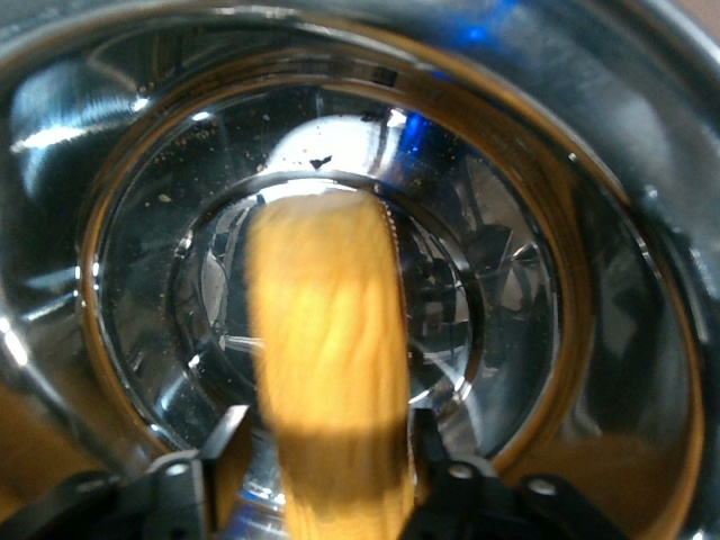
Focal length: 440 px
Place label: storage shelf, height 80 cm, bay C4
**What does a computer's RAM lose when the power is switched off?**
The data stored in it

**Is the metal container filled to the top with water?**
No, it isn't.

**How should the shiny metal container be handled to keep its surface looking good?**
Hold it by the rim and wipe it with a soft cloth so it doesn't get scratched or smudged.

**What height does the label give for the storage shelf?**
The label gives a height of 80 cm.

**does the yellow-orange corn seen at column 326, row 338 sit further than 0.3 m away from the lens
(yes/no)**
No.

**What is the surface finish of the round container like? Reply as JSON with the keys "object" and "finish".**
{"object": "round container", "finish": "shiny and reflective"}

